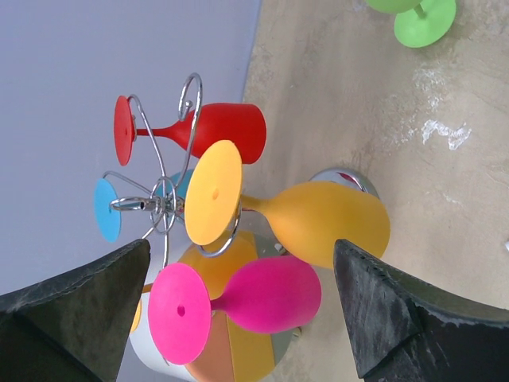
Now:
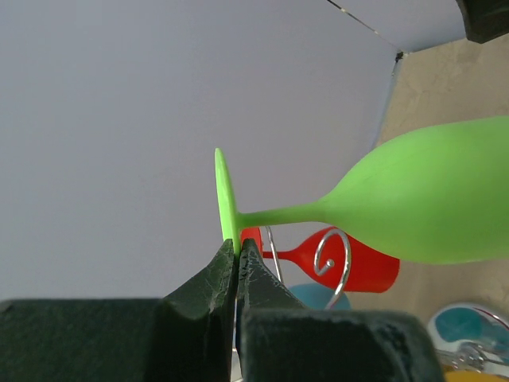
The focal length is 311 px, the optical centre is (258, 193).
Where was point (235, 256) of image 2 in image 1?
on the gripper
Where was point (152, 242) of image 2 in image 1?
[22, 160]
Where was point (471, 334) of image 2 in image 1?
hidden
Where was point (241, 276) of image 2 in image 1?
on the gripper
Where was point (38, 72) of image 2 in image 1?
out of view
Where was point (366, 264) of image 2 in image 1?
[237, 133]
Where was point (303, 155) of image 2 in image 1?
[181, 61]
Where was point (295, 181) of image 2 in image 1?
[177, 89]
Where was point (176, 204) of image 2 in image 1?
[44, 116]
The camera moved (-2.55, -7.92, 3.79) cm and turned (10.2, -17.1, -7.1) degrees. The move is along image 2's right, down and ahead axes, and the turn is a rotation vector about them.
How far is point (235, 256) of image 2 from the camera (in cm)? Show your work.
Match in image 1: it moves with the camera, so can't triangulate
Depth ≈ 11.8 cm
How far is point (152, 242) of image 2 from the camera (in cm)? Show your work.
Match in image 1: (22, 160)
Lens distortion: small
Without the rotation = (22, 160) rotated by (-10.2, 17.1, 7.1) degrees = (147, 197)
Parallax in y = 197 − 242 = -45 px
Pixels from centre = 197 − 193 = 4 px
Depth = (focal length × move down − pixels from centre × move ahead) / parallax = (311 × (-7.92) − 4 × 3.79) / (-45) = (-2463.12 − 15.16) / (-45) = -2478.28 / (-45) = 55.1 cm
